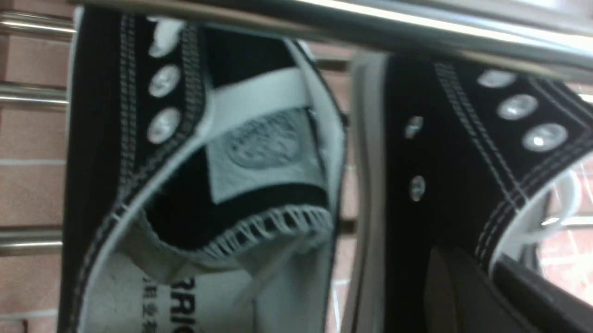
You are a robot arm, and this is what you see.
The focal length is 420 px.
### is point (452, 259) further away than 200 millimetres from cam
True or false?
false

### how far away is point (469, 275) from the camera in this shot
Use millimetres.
96 millimetres

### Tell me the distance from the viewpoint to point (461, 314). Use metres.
0.086 metres

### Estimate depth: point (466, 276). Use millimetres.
96 millimetres

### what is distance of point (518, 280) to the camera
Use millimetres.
91 millimetres

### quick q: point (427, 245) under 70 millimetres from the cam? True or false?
false

